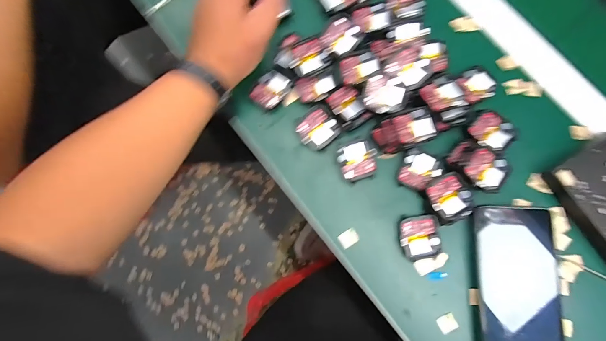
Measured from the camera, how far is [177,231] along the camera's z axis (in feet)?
3.389

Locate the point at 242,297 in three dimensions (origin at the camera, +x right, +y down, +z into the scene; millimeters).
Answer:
(-196, 408, 1007)

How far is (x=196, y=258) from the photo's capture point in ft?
3.369

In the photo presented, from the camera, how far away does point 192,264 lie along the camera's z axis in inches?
40.27

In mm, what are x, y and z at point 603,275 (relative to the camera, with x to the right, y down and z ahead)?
(304, 106, 316)

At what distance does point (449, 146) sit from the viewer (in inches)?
13.14

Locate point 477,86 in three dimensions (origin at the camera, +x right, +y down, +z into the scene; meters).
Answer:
(0.196, -0.094, 0.352)

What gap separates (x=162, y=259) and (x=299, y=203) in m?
0.853

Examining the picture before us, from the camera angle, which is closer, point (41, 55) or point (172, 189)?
point (41, 55)

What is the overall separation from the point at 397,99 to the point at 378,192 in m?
0.100

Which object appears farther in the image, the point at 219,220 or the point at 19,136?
the point at 219,220

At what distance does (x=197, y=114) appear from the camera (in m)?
0.306

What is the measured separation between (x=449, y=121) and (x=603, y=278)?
22.0cm

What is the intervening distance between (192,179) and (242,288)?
1.311 feet

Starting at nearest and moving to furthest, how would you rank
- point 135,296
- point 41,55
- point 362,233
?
point 362,233, point 41,55, point 135,296

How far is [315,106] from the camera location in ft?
1.133

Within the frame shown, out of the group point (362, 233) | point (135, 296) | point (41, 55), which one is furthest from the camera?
point (135, 296)

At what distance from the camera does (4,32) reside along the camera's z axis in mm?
334

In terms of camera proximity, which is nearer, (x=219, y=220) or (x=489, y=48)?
(x=489, y=48)

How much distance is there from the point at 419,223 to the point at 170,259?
0.918 metres

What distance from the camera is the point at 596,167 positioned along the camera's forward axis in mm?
324

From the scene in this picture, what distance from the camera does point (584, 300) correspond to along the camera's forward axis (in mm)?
313

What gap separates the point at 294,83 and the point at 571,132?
1.022 feet
